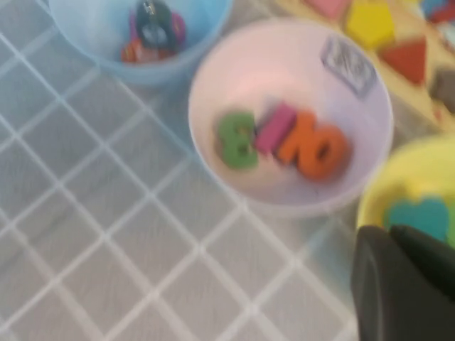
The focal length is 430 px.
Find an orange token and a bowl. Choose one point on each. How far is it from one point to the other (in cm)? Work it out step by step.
Orange token: pixel (320, 148), depth ≈ 28.8 cm
Bowl: pixel (272, 62), depth ≈ 30.0 cm
Difference in the image plane ≈ 6.8 cm
Depth difference = 30.0 - 28.8 = 1.2 cm
Straight-line distance = √(difference in the image plane² + depth difference²) = √(6.8² + 1.2²) = 6.9 cm
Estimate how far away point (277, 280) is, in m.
0.272
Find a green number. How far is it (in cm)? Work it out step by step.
Position in the image: (236, 128)
Opposite edges: (234, 112), (240, 169)
Apparent size = √((240 - 234)² + (169 - 112)²) = 57 px
True size ≈ 4.1 cm
Distance from the camera = focal length × true size / apparent size = 430 × 4.1 / 57 = 30.9 cm
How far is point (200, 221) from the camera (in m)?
0.285
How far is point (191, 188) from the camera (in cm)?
29.2
